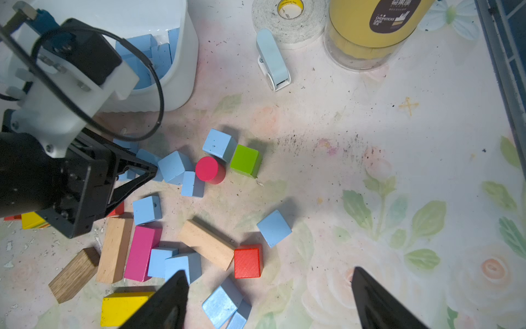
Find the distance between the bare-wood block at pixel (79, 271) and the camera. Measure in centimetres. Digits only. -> 24.1
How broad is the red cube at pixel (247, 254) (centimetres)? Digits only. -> 3.2
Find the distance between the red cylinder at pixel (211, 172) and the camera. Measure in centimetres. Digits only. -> 23.3
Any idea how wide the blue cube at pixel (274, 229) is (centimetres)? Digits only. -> 3.0
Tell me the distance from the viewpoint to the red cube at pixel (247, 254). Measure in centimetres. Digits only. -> 21.1
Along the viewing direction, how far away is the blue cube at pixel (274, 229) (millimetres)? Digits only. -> 213
